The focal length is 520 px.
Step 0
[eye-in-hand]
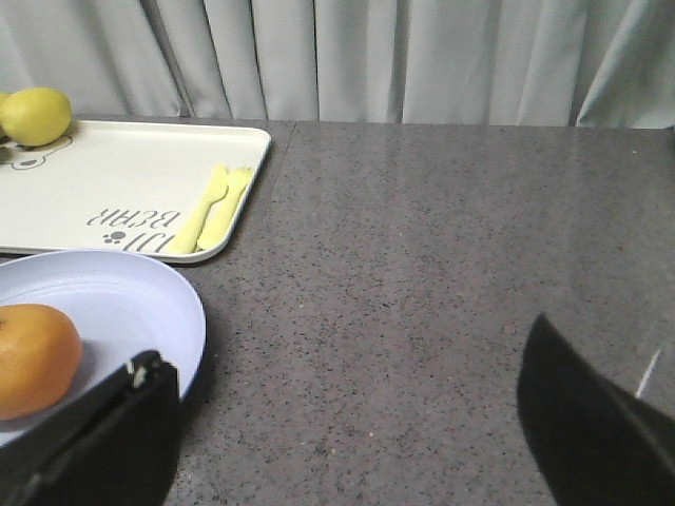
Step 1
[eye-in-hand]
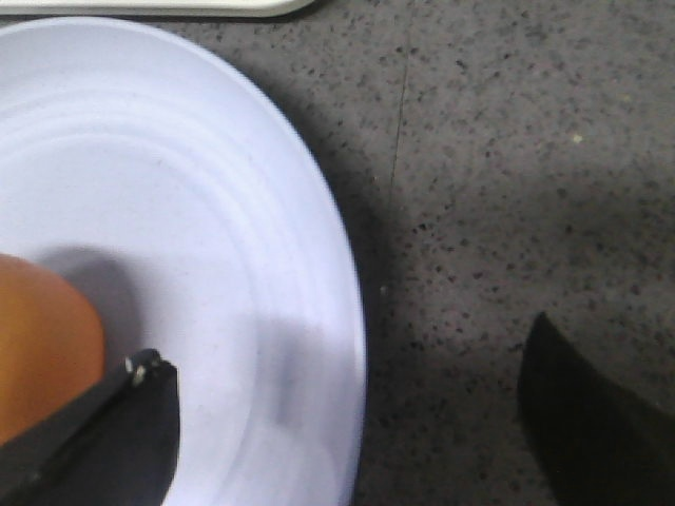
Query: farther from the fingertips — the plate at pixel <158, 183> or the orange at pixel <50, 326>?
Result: The plate.
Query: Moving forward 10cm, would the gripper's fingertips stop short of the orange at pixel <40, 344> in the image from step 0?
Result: Yes.
